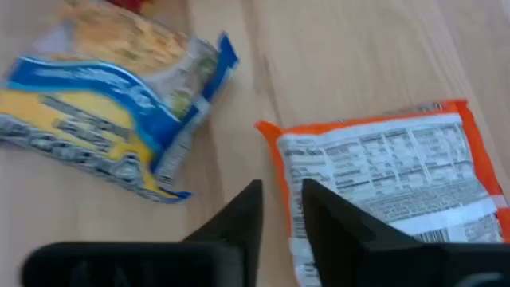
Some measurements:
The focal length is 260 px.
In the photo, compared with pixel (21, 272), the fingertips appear higher.
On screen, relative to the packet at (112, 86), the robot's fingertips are lower.
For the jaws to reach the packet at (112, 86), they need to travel 0.094 m to the left, 0.035 m up and 0.055 m forward.
